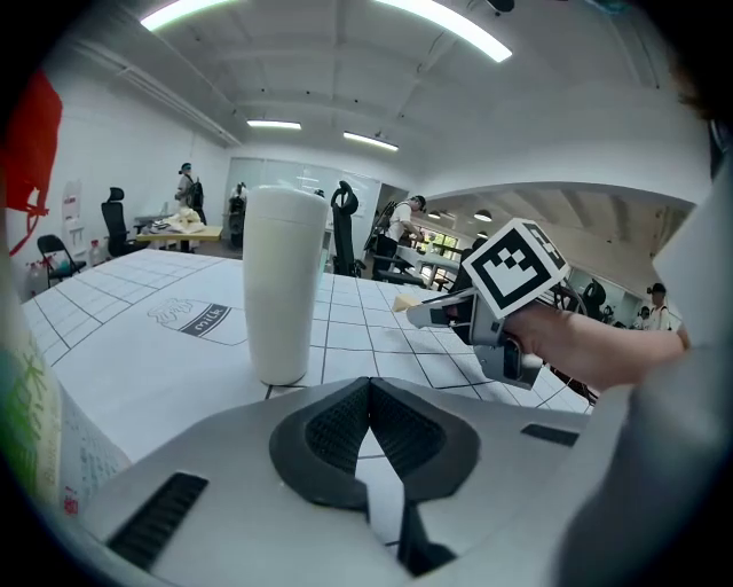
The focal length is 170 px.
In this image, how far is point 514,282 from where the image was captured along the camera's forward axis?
0.390ft

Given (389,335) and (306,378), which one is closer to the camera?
(306,378)

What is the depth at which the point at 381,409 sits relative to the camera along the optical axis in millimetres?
90

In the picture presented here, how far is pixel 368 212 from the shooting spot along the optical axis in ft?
15.333

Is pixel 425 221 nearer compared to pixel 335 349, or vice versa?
pixel 335 349

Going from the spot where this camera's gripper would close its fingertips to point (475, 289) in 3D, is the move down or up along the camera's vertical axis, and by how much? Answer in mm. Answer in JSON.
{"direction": "up", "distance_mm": 56}

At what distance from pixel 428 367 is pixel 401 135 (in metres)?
5.412

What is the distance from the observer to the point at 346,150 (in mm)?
3901

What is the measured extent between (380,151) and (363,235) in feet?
8.038

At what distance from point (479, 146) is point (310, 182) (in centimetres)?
402.4

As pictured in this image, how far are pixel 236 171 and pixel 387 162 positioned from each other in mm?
4244

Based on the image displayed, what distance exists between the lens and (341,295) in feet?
1.322

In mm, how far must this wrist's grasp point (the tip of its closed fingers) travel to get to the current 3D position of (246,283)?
116

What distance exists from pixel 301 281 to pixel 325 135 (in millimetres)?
5567

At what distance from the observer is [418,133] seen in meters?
3.332

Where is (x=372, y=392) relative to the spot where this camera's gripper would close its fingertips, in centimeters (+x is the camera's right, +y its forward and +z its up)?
(-0.5, -1.1, -0.9)

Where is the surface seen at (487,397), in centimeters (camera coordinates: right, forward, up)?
(16.1, 18.6, -14.3)

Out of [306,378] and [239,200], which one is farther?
[239,200]

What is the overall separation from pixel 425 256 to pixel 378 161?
3.633m

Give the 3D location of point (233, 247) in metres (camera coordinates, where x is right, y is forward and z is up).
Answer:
(-3.235, 3.473, 1.083)

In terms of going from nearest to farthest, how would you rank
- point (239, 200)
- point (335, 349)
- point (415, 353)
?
point (335, 349)
point (415, 353)
point (239, 200)

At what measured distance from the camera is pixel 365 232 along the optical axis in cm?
485.1

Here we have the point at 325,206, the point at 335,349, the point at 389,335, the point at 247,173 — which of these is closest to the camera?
the point at 325,206

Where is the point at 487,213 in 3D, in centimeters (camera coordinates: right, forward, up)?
(289.8, 351.8, 190.8)

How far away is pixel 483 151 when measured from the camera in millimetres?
2258

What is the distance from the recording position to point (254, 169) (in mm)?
3624

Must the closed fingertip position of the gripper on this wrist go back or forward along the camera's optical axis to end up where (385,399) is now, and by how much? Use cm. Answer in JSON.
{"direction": "back", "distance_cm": 2.1}
